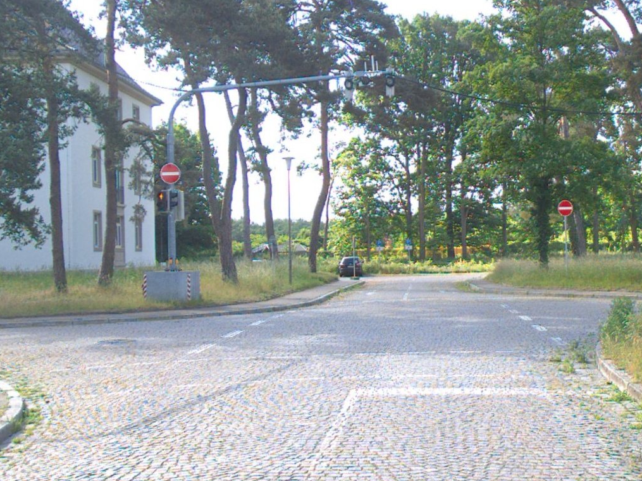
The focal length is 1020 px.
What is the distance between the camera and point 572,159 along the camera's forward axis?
41402 millimetres

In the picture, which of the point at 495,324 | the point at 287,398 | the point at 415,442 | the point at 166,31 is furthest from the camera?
the point at 166,31

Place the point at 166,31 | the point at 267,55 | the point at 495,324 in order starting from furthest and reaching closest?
the point at 267,55, the point at 166,31, the point at 495,324

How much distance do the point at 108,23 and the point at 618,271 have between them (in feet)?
68.1

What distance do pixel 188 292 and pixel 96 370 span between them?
16.0 metres

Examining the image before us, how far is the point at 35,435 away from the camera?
33.9 ft

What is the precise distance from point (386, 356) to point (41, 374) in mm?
5252

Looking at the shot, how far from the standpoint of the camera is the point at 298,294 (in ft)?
134

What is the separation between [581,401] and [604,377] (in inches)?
77.7

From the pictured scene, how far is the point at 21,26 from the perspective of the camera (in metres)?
30.1

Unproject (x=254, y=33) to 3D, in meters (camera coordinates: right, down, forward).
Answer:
(-2.24, -6.78, 35.55)

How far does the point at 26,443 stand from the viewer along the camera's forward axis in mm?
9847

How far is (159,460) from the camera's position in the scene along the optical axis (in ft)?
26.5

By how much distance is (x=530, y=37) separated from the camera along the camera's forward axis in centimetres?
4581

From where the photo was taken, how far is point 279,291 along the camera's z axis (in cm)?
4030

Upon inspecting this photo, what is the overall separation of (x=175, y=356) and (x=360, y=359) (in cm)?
351

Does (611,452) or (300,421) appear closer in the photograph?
(611,452)

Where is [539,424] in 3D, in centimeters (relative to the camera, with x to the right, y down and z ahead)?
(196, 157, 899)

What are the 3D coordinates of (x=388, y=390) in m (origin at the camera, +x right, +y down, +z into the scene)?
(0.76, 1.61, 11.45)

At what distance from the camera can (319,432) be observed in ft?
29.0

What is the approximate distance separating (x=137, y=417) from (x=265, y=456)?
10.4 ft

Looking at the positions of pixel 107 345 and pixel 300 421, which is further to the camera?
pixel 107 345
